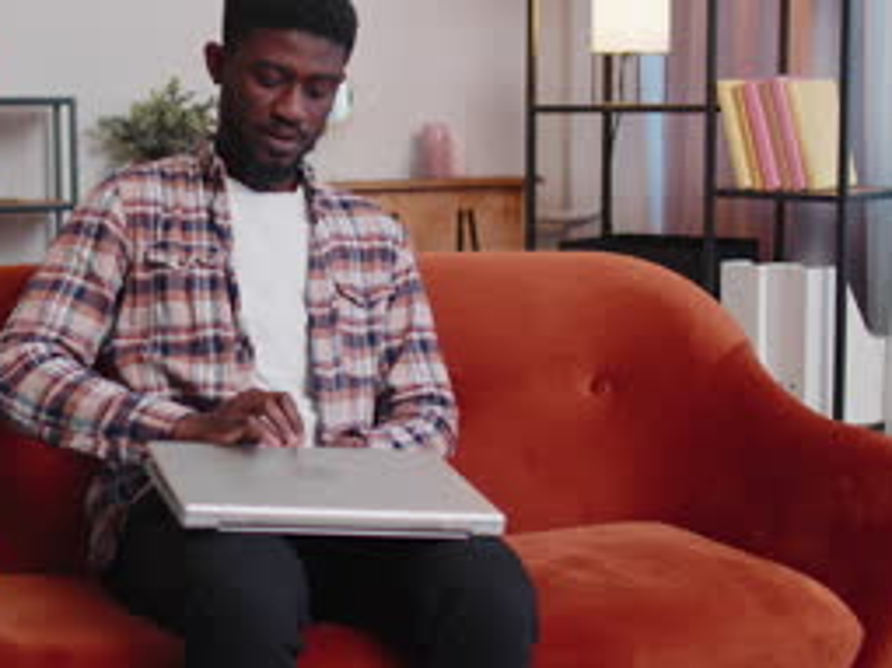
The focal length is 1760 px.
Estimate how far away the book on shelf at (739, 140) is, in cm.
371.7
